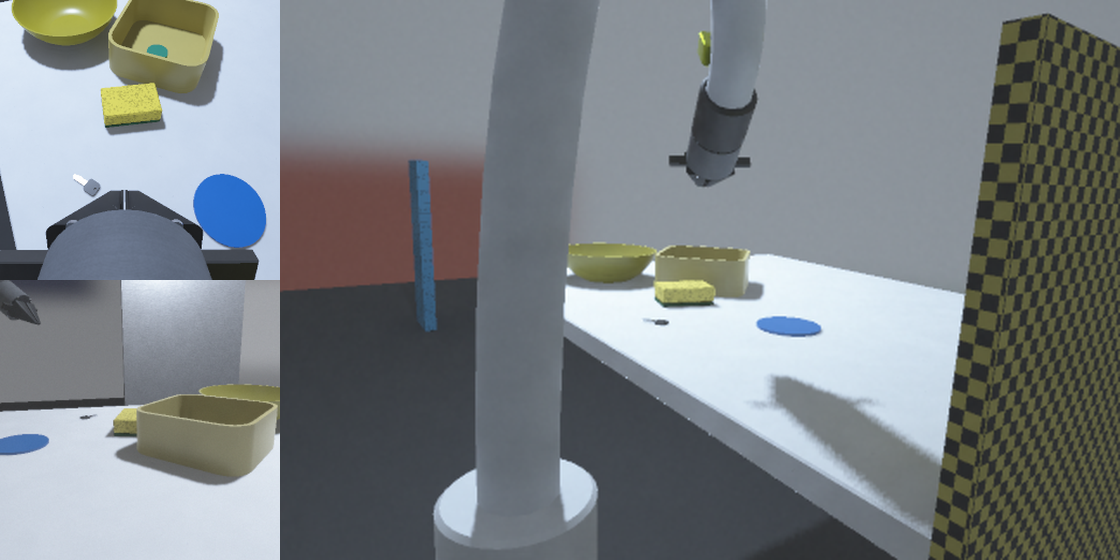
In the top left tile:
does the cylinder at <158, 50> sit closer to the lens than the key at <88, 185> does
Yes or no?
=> no
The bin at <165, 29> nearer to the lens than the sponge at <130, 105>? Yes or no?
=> no
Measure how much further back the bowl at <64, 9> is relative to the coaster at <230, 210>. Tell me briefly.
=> Roughly 169 millimeters farther from the camera.
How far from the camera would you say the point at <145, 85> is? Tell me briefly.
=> 390 millimeters, roughly.
